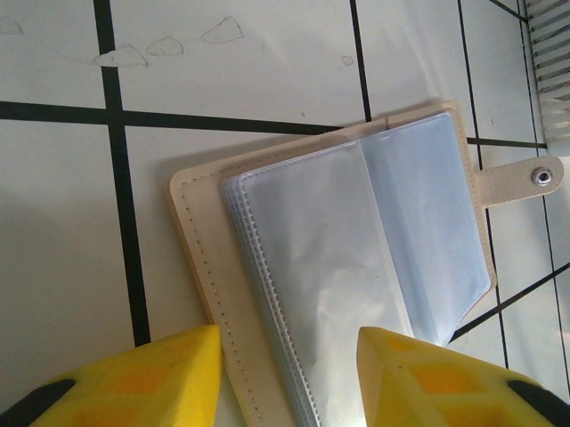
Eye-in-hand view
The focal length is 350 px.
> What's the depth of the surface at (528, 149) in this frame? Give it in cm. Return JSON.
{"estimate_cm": 25.6}
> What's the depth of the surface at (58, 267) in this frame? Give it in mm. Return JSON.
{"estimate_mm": 78}
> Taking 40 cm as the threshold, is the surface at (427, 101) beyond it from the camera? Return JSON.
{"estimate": false}
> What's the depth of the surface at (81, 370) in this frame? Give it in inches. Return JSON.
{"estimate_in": 2.7}
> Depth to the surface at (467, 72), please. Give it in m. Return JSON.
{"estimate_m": 0.207}
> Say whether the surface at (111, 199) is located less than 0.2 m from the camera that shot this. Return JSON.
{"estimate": true}
